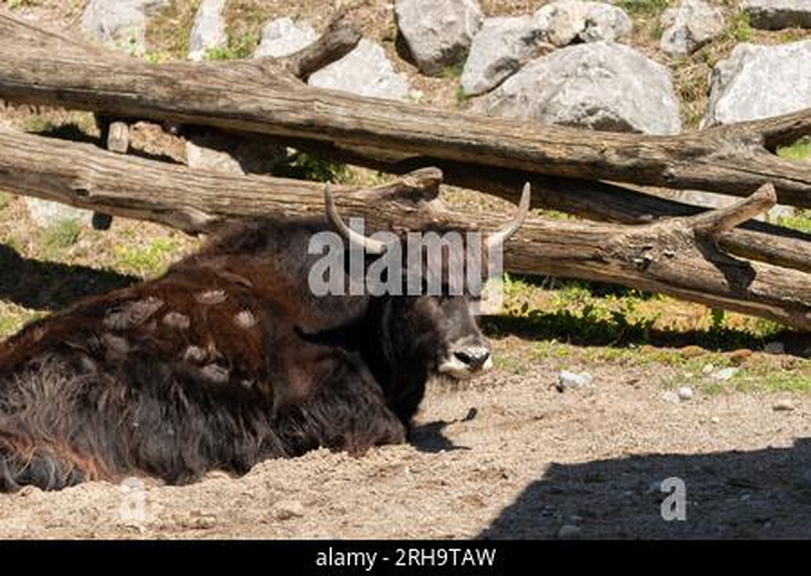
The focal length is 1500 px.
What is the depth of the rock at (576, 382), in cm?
960.2
